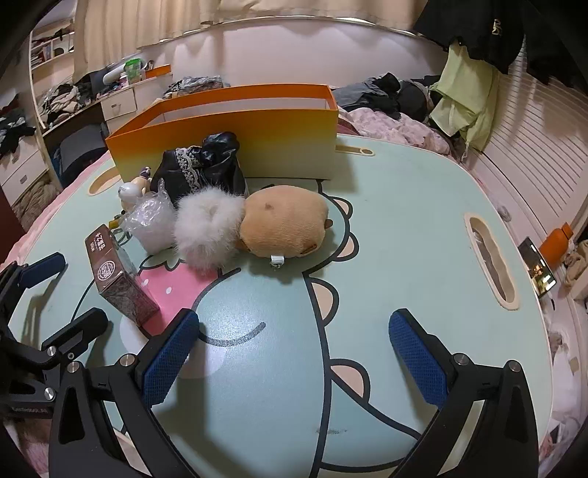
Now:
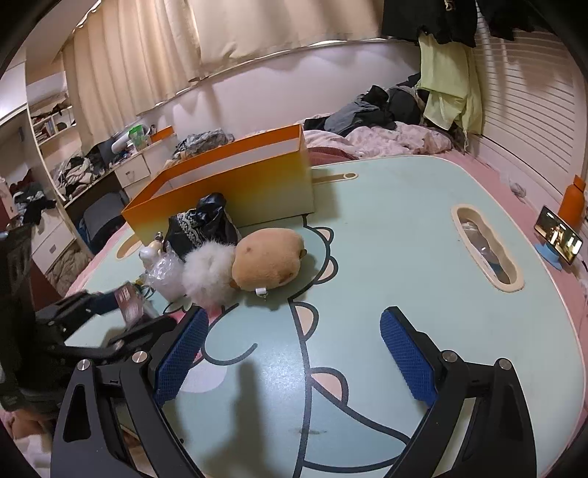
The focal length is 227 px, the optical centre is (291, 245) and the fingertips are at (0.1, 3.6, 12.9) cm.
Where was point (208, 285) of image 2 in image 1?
[209, 242]
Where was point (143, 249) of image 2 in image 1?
[123, 185]
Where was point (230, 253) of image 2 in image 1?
[240, 206]
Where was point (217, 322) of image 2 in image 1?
[211, 288]
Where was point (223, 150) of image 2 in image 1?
[236, 91]
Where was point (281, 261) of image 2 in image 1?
[308, 228]
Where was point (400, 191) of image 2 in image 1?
[416, 182]
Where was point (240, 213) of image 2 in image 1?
[250, 161]
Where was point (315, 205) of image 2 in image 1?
[332, 173]
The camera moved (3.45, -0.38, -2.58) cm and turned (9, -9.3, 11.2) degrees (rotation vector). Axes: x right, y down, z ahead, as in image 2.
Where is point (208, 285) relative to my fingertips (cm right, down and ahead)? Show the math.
Match in image 1: (209, 242)
Lens distortion: small
Without the rotation = (209, 242) rotated by (-9, 9.3, -11.2) degrees = (252, 289)
Disparity in x = 252 - 208 = 44 px
Pixels from centre = 252 - 291 = -39 px
Depth = (focal length * move right - pixels from centre * move ahead) / disparity = (227 * 3.45 - (-39) * (-2.58)) / 44 = (783.15 - 100.62) / 44 = 682.53 / 44 = 15.5 cm
Right of the camera ~ -6.0 cm
Down from the camera ~ 2.9 cm
Offset = (right, down, depth) - fingertips = (-6.0, 2.9, 15.5) - (0.1, 3.6, 12.9) = (-6.1, -0.7, 2.6) cm
Between the fingers? no
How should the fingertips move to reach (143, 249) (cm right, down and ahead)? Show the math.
Match in image 1: (123, 185)
Lens distortion: too large to triangulate
Estimated depth ~ 19.6 cm
Right of the camera ~ -15.3 cm
Down from the camera ~ 0.3 cm
Offset = (right, down, depth) - fingertips = (-15.3, 0.3, 19.6) - (0.1, 3.6, 12.9) = (-15.4, -3.3, 6.7) cm
Between the fingers? no
